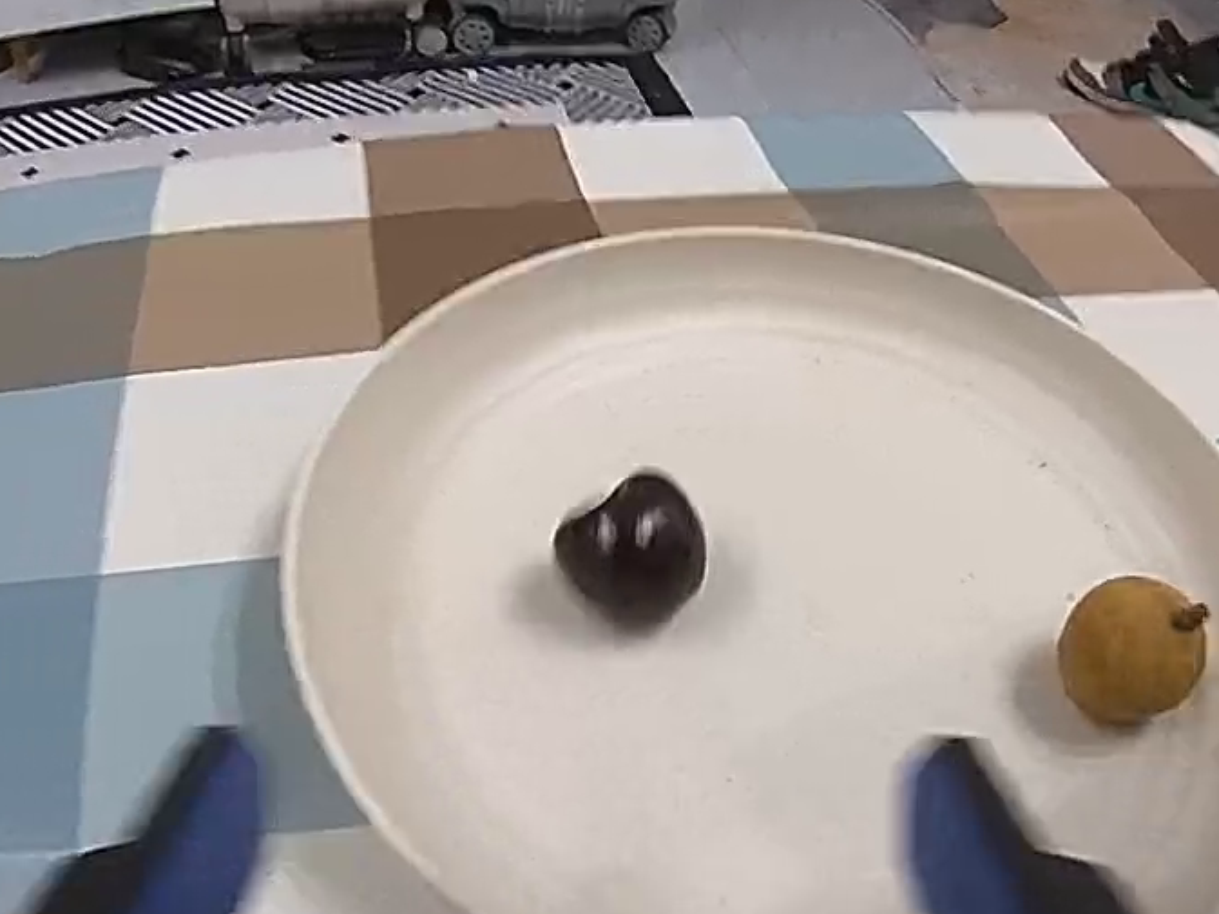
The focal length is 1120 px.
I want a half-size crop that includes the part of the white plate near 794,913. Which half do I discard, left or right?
left
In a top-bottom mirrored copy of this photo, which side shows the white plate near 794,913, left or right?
right
